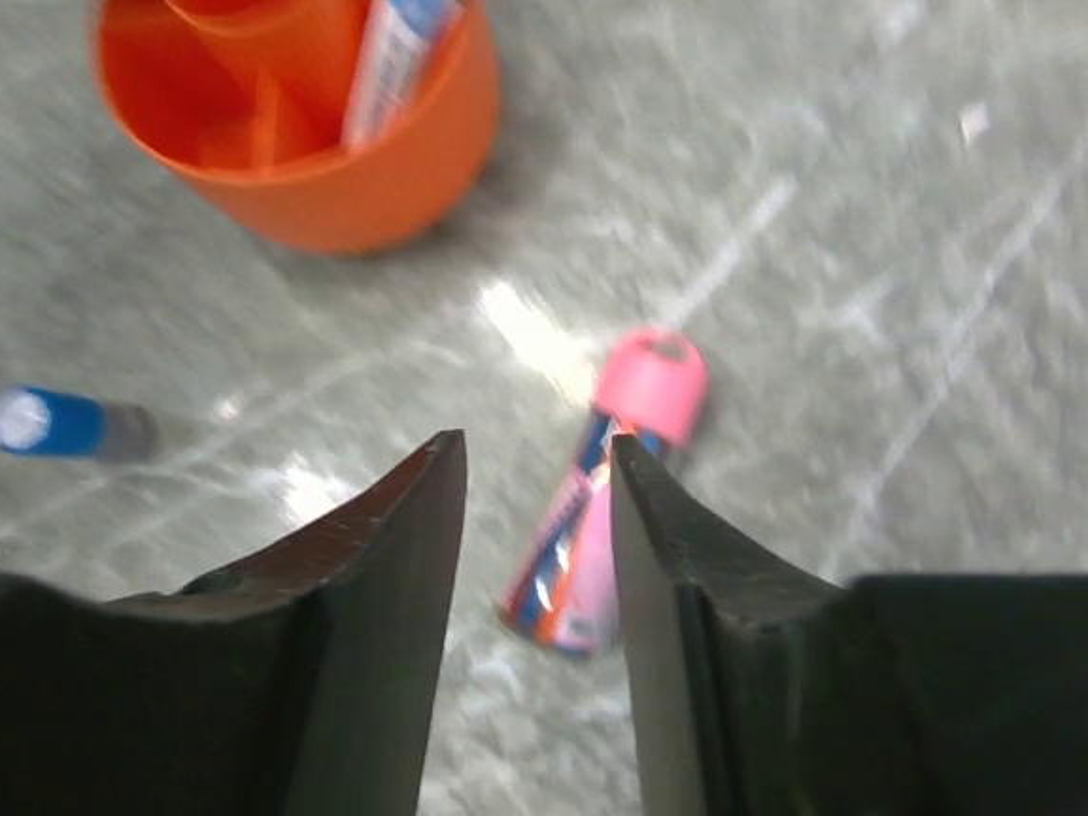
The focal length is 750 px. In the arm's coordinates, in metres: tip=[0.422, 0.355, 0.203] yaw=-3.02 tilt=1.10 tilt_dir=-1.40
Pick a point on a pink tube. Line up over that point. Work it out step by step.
Pink tube: at (580, 561)
Going straight down, the gripper lands at: (589, 487)
Offset right in the image ≈ -0.003 m
Offset up in the image ≈ -0.028 m
Image right, in the arm's axes = (cos(yaw), sin(yaw)) = (cos(-3.02), sin(-3.02)) = (-0.993, -0.121)
Image up, in the arm's axes = (-sin(yaw), cos(yaw)) = (0.121, -0.993)
Move = offset right * image right + offset up * image up = -0.003 * (-0.993, -0.121) + (-0.028) * (0.121, -0.993) = (0.000, 0.028) m
Goal = tip + move = (0.422, 0.355) + (0.000, 0.028) = (0.422, 0.383) m
Length of the move = sqrt(0.000^2 + 0.028^2) = 0.028 m
Lined up to begin with (within 0.02 m)? 0.028 >= 0.02, so no
